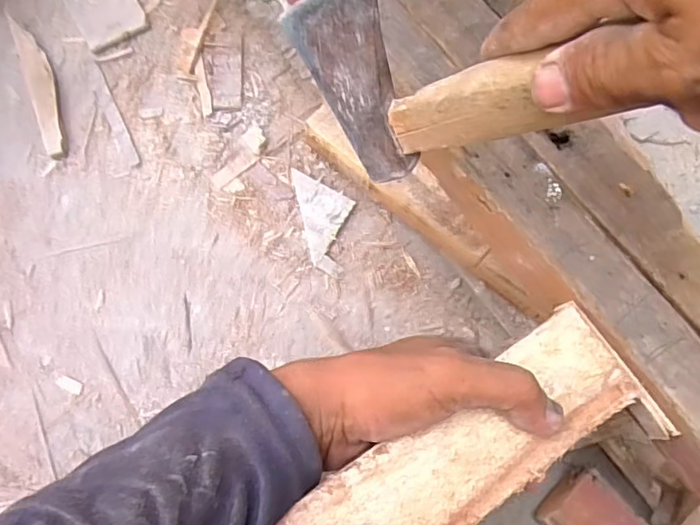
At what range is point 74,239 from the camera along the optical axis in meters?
0.568

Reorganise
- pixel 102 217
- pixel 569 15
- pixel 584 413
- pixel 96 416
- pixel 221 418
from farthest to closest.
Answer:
1. pixel 102 217
2. pixel 96 416
3. pixel 584 413
4. pixel 221 418
5. pixel 569 15

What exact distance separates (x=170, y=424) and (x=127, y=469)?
2.5 centimetres

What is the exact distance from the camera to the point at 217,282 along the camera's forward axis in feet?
1.827

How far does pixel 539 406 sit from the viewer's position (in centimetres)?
26.9

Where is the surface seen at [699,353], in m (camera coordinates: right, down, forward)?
(0.189, 0.049, 0.302)

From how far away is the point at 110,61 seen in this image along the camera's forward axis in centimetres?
62.3

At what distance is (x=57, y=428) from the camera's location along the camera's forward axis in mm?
517

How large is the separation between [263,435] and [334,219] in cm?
33.7

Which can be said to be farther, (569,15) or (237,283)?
(237,283)

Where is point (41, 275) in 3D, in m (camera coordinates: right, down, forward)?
(-0.309, 0.013, 0.559)

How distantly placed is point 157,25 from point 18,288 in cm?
32.6

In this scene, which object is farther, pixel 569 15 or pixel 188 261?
pixel 188 261

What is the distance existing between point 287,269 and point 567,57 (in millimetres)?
395

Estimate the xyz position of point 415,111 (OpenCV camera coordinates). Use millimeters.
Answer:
(31, -72, 267)

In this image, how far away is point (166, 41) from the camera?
630mm

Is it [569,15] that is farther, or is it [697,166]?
[697,166]

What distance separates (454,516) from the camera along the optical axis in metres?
0.272

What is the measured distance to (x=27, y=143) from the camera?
59.4 cm

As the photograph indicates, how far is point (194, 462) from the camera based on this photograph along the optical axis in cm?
23.7

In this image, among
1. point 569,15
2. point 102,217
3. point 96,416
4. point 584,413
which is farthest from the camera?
point 102,217

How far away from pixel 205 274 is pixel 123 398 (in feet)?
0.455

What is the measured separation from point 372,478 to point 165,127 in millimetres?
461
